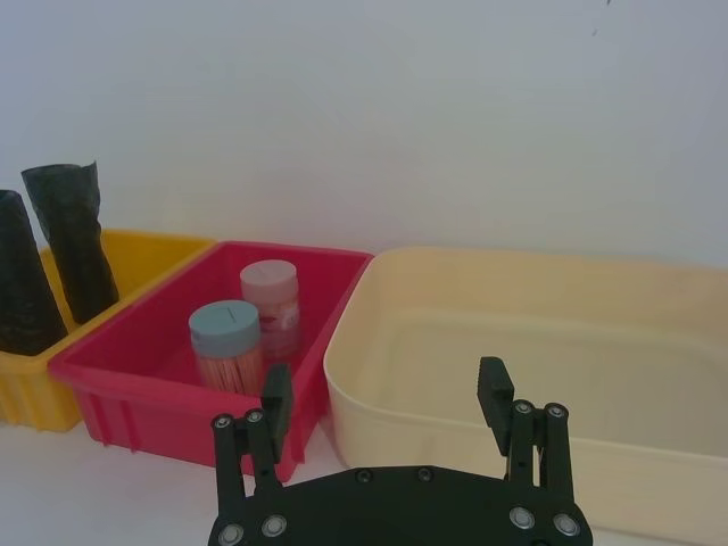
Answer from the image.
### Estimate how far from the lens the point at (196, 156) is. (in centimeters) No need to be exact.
55 cm.

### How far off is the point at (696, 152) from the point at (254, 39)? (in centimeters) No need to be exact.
47 cm.

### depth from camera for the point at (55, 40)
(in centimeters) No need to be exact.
53 cm.

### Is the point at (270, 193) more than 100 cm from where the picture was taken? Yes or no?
No.

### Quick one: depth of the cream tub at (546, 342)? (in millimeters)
444 mm.

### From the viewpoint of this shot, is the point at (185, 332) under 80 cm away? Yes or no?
Yes.

